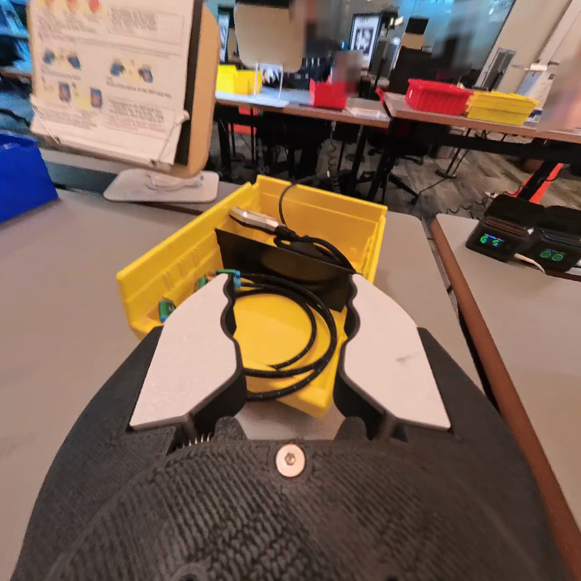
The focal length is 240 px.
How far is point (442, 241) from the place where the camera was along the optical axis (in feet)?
1.617

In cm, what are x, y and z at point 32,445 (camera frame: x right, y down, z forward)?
(-21.7, 13.1, 20.6)

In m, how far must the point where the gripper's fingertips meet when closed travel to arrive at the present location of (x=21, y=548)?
0.258

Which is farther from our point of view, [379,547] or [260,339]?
[260,339]

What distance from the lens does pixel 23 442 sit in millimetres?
206

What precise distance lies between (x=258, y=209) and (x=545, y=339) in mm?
453

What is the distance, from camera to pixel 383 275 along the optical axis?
1.344 ft

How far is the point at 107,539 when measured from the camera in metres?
0.040

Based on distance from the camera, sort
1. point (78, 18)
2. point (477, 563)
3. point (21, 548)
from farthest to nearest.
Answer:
point (78, 18), point (21, 548), point (477, 563)

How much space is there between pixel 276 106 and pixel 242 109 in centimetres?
33.1

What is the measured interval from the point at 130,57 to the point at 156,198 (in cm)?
21.9

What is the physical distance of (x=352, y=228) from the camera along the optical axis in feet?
1.290

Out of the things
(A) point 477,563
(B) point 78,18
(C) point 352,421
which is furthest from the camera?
(B) point 78,18

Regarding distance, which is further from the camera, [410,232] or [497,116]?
[497,116]

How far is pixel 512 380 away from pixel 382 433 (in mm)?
313

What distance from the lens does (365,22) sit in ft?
5.887

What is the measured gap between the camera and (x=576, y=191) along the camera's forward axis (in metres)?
2.998

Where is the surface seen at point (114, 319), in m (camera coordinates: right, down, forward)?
(-0.217, 0.036, 0.300)

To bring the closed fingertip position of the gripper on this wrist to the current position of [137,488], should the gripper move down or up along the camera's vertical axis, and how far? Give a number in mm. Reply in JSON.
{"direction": "down", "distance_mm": 45}

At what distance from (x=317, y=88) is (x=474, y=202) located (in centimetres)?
203.8

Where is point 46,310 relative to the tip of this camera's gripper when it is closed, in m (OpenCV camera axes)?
(-0.300, 0.032, 0.155)

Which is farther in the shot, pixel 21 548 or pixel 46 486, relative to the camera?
pixel 21 548

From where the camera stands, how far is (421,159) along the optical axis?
310.7cm

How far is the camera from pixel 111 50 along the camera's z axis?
1.245 ft

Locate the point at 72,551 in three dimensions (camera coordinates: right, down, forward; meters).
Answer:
(-0.035, 0.042, 0.039)

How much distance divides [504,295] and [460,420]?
1.407 ft

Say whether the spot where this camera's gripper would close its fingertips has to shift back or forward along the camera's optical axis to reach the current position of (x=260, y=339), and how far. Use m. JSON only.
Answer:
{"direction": "forward", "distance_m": 0.149}
